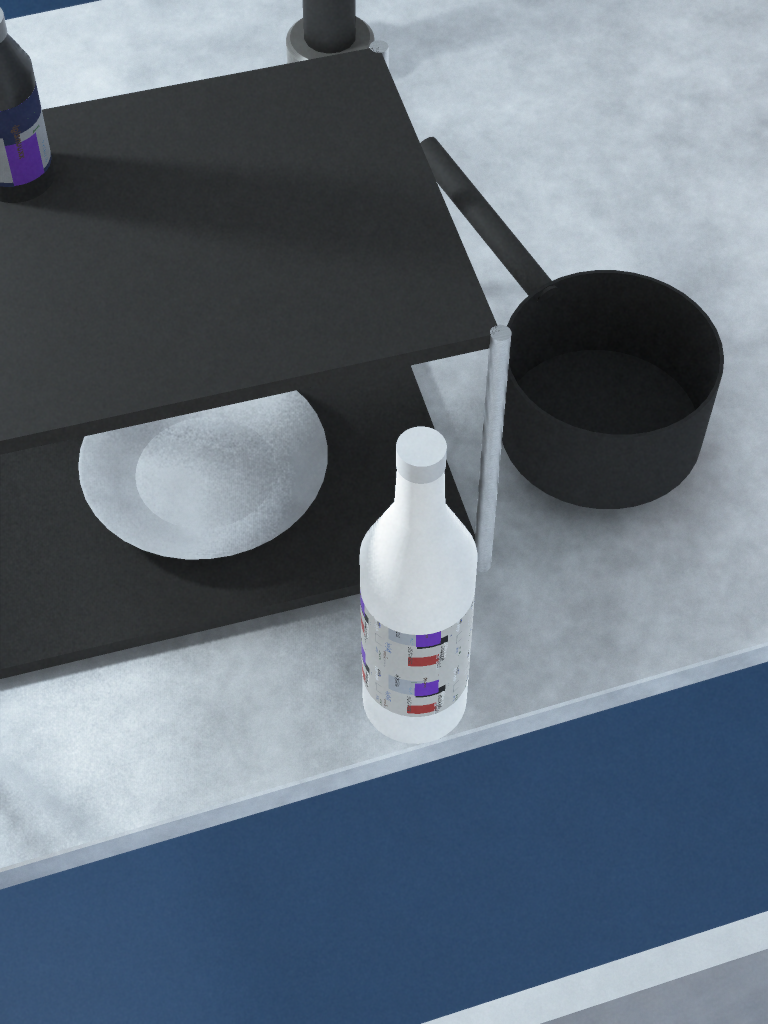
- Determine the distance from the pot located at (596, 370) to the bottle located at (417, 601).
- Estimated: 42 cm.
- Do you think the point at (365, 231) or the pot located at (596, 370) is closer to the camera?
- The nearer one is the point at (365, 231).
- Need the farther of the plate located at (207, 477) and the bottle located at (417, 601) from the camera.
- The plate is deeper.
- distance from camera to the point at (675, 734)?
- 208 cm from the camera.
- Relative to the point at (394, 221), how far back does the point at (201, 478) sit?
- Looks like 19 cm.
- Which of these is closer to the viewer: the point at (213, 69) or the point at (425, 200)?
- The point at (425, 200) is closest.
